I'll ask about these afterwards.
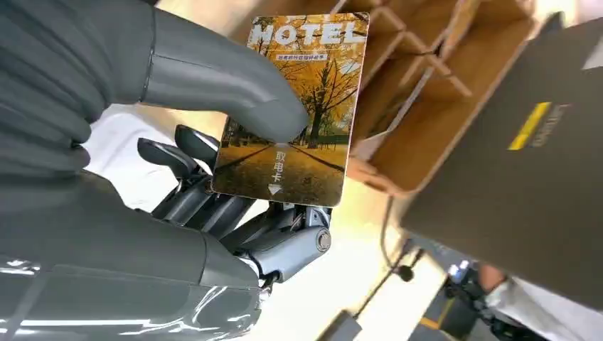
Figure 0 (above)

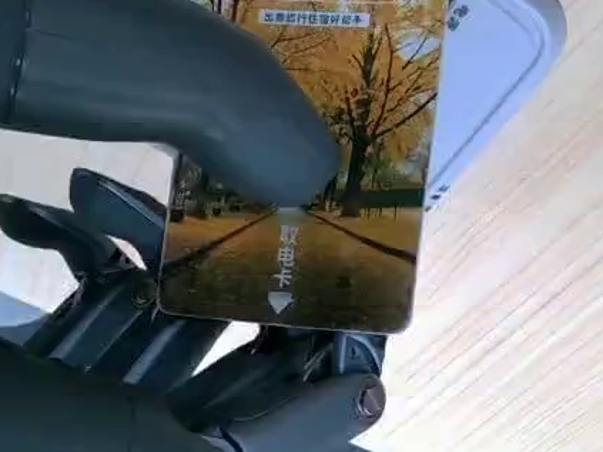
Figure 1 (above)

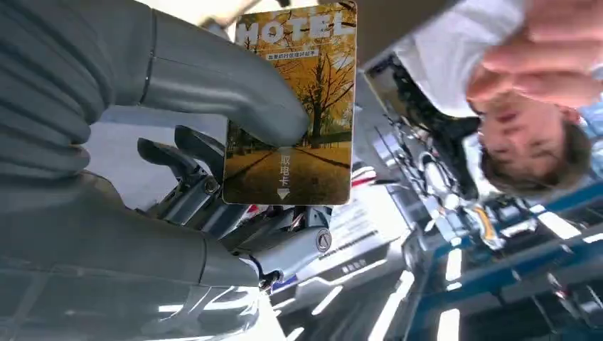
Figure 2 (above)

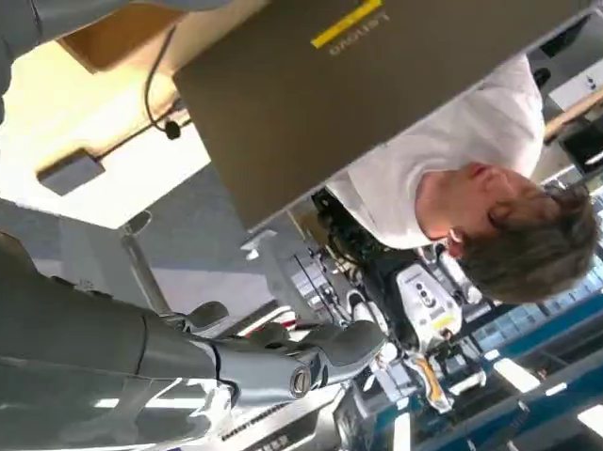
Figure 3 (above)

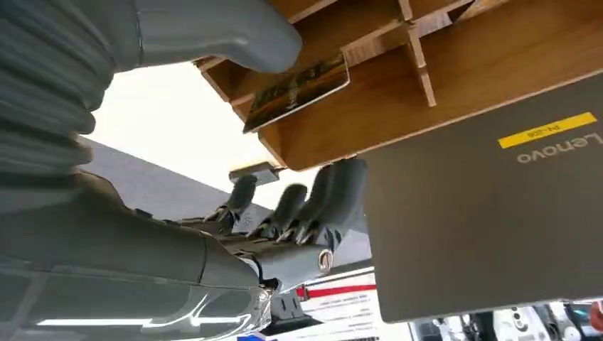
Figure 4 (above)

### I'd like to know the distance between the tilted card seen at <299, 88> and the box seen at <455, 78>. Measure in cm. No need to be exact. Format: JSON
{"estimate_cm": 10}

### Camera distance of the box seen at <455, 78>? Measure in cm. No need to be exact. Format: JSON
{"estimate_cm": 18}

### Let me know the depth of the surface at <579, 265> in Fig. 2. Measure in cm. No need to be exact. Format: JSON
{"estimate_cm": 299}

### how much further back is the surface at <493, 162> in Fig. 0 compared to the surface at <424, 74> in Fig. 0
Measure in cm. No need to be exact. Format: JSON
{"estimate_cm": 13}

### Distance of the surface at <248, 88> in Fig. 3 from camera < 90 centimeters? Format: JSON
{"estimate": true}

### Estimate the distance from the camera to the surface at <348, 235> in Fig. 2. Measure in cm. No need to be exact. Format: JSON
{"estimate_cm": 614}

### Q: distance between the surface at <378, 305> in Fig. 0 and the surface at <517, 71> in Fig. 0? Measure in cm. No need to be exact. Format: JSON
{"estimate_cm": 41}

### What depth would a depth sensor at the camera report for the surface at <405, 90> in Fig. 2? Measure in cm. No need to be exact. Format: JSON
{"estimate_cm": 203}

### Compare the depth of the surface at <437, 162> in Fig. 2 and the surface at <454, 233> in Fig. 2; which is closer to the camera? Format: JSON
{"estimate": "surface at <437, 162> in Fig. 2"}

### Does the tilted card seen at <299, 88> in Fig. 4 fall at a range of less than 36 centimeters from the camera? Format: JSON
{"estimate": true}

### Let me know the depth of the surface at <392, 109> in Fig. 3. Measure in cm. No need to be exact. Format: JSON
{"estimate_cm": 33}

